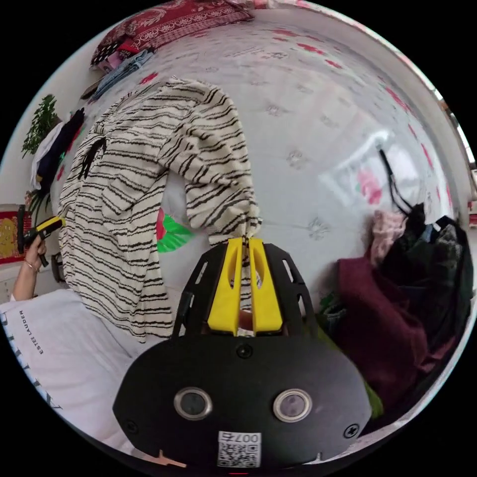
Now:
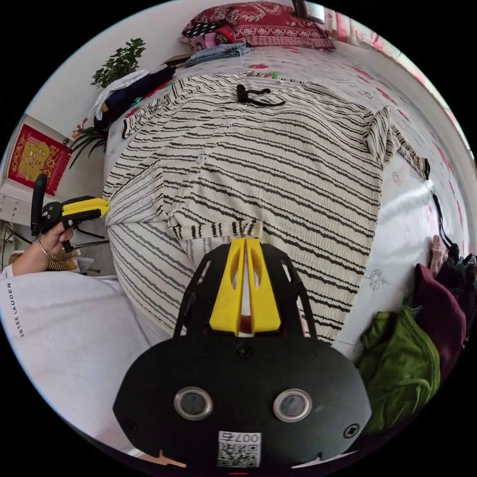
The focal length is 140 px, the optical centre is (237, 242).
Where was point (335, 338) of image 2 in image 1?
hidden
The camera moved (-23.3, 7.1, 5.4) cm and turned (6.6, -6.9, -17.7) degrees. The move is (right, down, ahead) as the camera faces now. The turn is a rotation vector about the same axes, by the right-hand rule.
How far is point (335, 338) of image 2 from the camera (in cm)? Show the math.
Same point in image 1: hidden, so can't triangulate
Depth ≈ 19.2 cm
